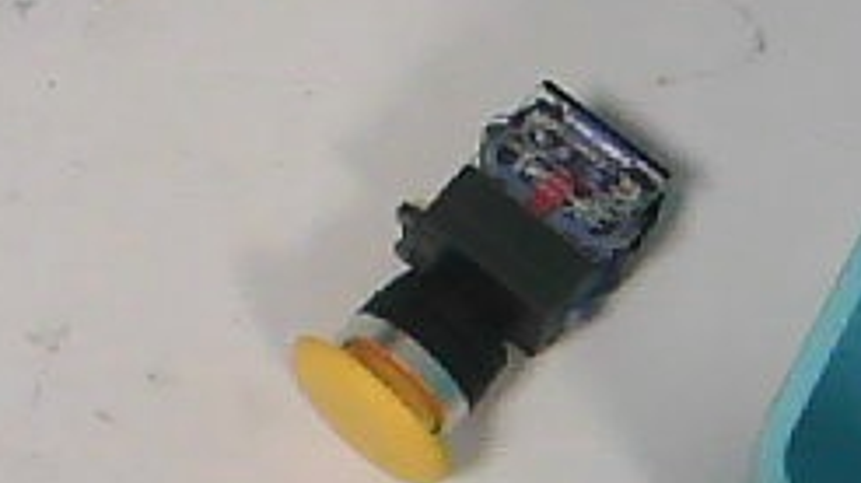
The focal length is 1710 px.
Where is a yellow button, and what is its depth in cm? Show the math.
Pixel: (383, 421)
Edge pixels: (295, 350), (449, 466)
Span in the image = sqrt((449 - 295)^2 + (466 - 350)^2) = 193 px
Physical span: about 3.7 cm
Distance from the camera = focal length * physical span / span in the image = 1710 * 3.7 / 193 = 32.8 cm
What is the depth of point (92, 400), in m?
0.353
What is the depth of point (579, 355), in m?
0.359
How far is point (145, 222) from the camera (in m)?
0.363
